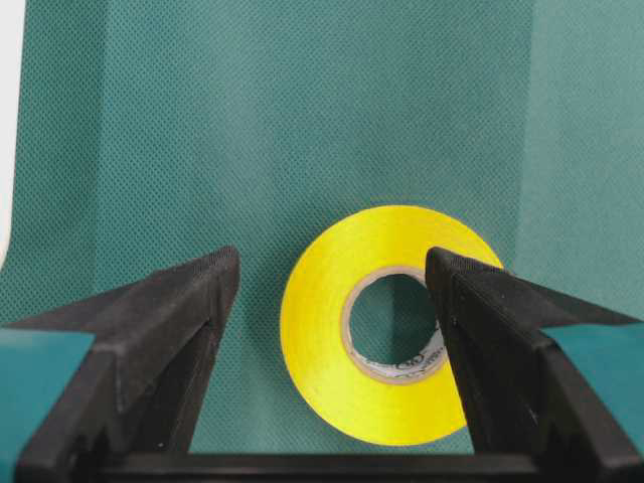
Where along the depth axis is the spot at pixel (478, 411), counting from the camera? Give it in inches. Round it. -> ~5 inches.
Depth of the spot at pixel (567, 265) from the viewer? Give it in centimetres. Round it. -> ~23 centimetres.
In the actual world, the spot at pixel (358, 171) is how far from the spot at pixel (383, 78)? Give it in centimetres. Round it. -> ~3 centimetres.
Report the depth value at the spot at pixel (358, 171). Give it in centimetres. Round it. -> ~22 centimetres.
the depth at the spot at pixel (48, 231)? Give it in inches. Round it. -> ~8 inches.
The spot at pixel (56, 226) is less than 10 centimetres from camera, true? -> No.
